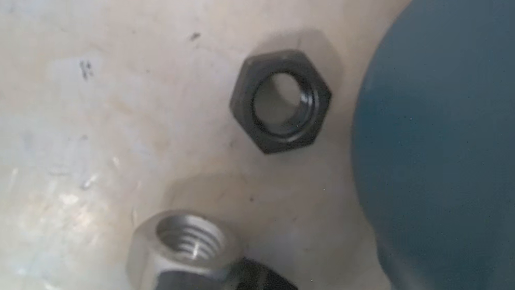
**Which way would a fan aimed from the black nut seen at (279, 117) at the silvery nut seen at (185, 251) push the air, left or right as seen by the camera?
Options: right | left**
left

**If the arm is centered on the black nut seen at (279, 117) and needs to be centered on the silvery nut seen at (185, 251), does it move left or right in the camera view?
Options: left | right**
left

